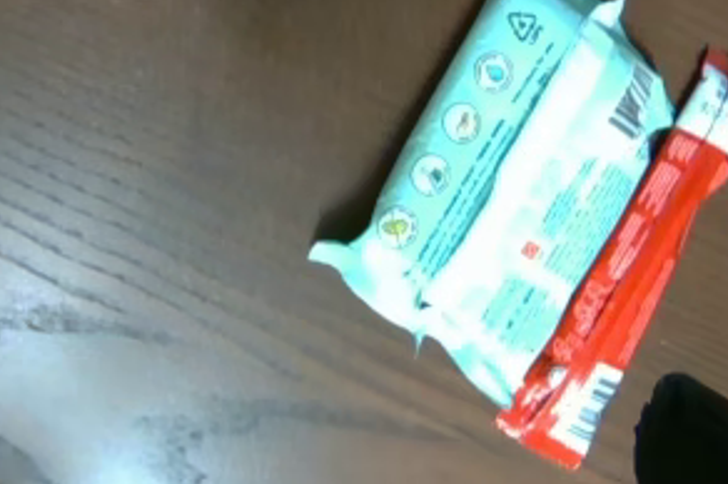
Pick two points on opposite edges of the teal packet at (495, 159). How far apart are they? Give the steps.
Actual size: about 7.2 cm
Edges: (425, 114), (609, 233)
Size in the image = sqrt((609 - 425)^2 + (233 - 114)^2) = 219 px
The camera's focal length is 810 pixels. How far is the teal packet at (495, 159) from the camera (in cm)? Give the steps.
Depth = focal length * actual size / size in the image = 810 * 7.2 / 219 = 26.6 cm
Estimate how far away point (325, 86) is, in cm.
26.8
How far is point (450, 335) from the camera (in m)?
0.263
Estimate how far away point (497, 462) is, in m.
0.290
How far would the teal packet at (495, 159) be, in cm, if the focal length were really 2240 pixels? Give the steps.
Depth = focal length * actual size / size in the image = 2240 * 7.2 / 219 = 73.6 cm
